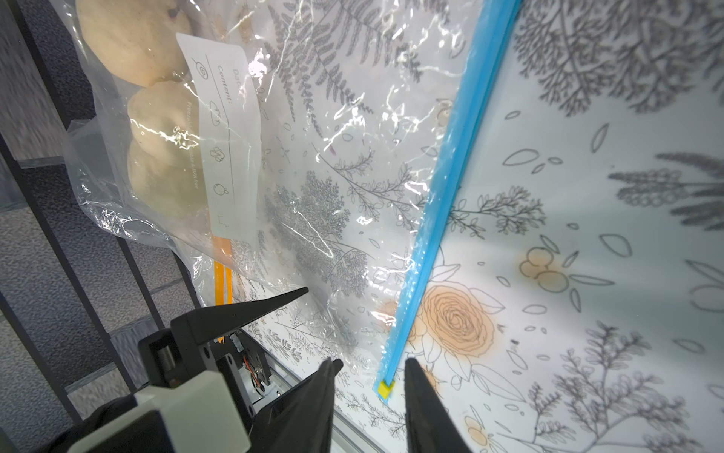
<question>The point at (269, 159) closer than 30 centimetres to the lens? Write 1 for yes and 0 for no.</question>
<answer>1</answer>
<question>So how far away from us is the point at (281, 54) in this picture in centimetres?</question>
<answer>approx. 16.0 centimetres</answer>
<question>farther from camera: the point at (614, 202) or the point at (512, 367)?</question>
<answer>the point at (512, 367)</answer>
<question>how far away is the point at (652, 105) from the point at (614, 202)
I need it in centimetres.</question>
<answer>approx. 2.6 centimetres</answer>
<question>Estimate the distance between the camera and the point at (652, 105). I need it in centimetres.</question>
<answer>approx. 6.8 centimetres</answer>
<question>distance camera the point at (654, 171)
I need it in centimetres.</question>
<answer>approx. 7.2 centimetres</answer>
